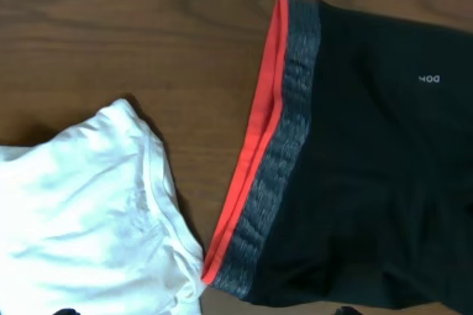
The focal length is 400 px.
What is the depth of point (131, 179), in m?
0.416
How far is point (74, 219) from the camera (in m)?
0.389
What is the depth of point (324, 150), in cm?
44.5
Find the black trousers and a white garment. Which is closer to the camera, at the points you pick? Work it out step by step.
Black trousers: at (421, 138), depth ≈ 44.2 cm
White garment: at (93, 248), depth ≈ 38.4 cm
Compare the depths: 38.4 < 44.2
Answer: white garment
